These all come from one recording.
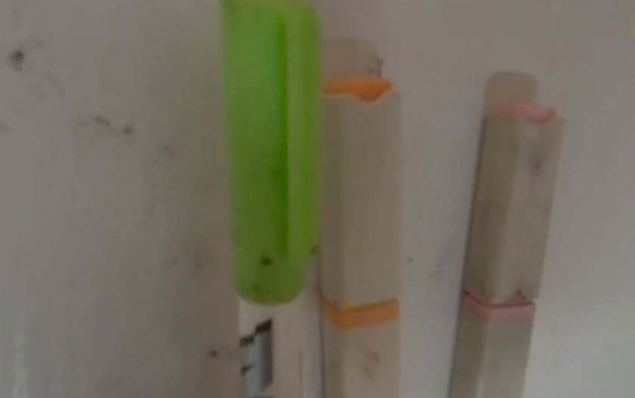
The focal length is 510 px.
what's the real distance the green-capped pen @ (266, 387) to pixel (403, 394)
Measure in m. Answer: 0.045 m
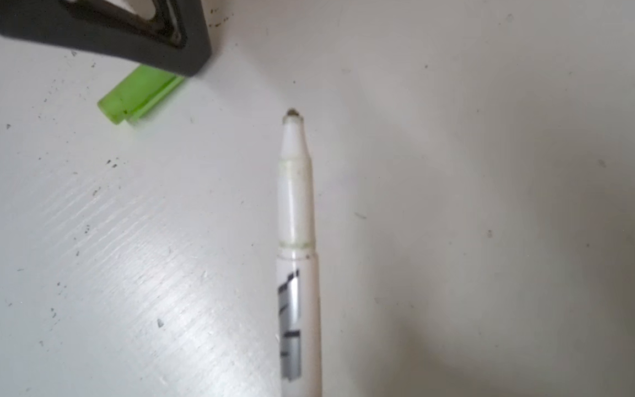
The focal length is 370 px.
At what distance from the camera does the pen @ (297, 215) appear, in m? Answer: 0.086 m
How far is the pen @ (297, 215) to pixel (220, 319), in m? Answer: 0.082 m
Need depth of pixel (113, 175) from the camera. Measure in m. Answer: 0.161 m
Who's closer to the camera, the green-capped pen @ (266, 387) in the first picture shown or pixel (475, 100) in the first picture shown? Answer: the green-capped pen @ (266, 387) in the first picture shown
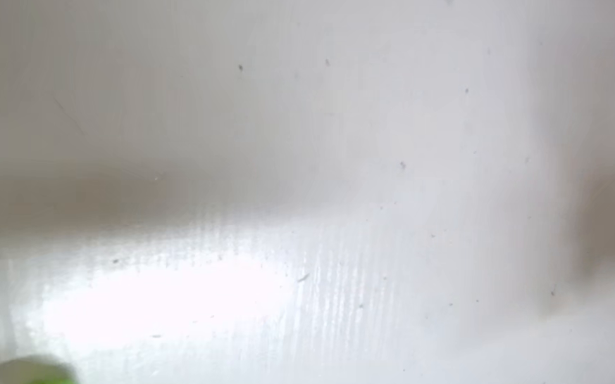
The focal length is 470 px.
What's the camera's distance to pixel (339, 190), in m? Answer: 0.150 m
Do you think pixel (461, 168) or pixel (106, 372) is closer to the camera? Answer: pixel (106, 372)
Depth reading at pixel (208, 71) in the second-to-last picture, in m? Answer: 0.165 m
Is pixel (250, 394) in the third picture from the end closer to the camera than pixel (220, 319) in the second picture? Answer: yes
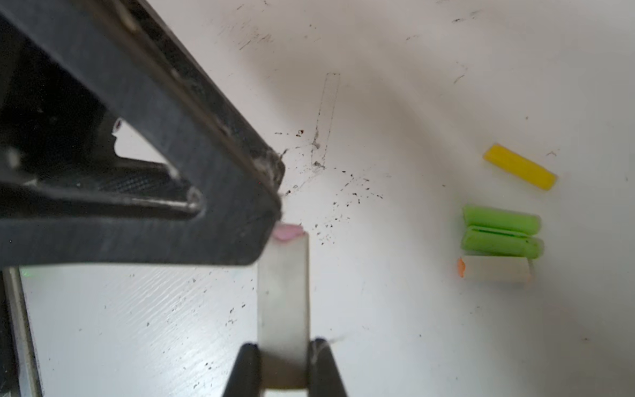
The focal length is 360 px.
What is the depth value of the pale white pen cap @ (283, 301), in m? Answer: 0.094 m
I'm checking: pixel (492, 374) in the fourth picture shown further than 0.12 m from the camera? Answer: yes
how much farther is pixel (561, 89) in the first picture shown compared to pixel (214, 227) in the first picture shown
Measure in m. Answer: 0.026 m
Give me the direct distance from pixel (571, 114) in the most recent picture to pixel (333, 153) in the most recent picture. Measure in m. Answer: 0.167 m
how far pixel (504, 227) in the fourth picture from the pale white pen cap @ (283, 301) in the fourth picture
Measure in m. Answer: 0.196 m
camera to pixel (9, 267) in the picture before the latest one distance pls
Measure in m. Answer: 0.100 m
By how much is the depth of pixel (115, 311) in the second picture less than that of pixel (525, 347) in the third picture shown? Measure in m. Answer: 0.103 m
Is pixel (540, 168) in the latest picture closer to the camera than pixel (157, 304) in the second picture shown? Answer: no
